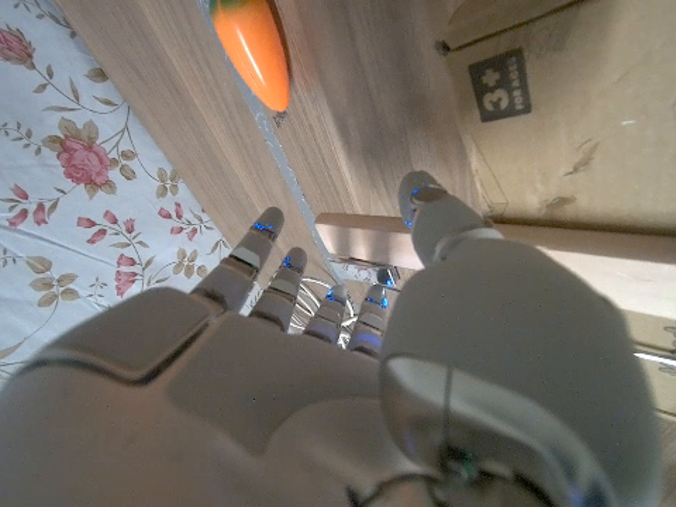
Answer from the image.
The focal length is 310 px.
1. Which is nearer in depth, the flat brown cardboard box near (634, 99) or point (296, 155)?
The flat brown cardboard box near (634, 99) is in front.
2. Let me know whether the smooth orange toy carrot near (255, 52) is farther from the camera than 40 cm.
no
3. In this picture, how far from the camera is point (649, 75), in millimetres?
Approximately 89 mm.
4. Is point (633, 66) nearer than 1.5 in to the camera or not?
no
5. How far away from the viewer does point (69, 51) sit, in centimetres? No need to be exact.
38 cm, roughly.
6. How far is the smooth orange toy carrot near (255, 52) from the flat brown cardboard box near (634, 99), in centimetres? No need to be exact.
The distance is about 20 cm.
